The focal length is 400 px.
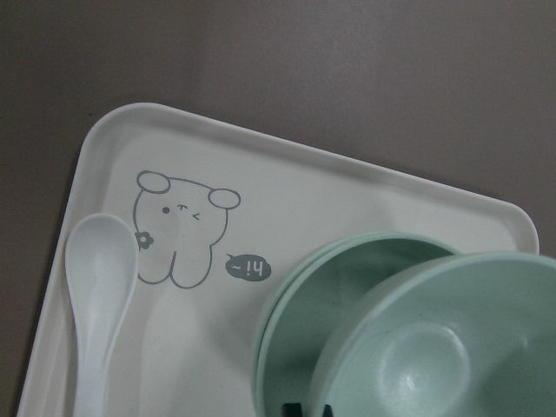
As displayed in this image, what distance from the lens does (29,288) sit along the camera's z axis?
0.215 metres

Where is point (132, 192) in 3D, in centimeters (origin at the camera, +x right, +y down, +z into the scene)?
(-8.2, -1.0, 22.7)

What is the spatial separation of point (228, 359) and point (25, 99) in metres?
0.183

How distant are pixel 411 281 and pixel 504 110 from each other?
0.191 m

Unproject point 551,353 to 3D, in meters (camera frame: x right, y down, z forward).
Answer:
(0.125, 0.065, 0.184)

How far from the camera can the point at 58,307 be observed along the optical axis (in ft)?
0.699

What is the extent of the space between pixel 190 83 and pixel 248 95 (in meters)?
0.034

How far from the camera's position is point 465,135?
285 mm

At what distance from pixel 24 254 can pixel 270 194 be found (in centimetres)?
13.8

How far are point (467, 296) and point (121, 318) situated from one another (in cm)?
17.5

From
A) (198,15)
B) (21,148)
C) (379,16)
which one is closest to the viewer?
(21,148)

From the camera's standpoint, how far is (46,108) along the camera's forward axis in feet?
0.707

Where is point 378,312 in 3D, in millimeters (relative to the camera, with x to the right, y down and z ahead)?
(43, 44, 174)

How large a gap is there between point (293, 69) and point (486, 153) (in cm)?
15.2

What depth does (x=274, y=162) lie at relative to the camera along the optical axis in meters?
0.248

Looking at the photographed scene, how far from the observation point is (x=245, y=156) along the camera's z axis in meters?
0.243

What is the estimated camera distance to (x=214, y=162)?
23.9 centimetres

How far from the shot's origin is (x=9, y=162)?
8.31 inches

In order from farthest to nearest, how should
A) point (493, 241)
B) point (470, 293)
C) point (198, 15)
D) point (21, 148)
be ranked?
point (493, 241) → point (198, 15) → point (21, 148) → point (470, 293)

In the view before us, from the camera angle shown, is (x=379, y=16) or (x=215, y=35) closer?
(x=215, y=35)

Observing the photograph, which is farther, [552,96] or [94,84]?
[552,96]

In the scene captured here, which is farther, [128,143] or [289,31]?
[289,31]

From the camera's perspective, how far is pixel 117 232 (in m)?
0.208
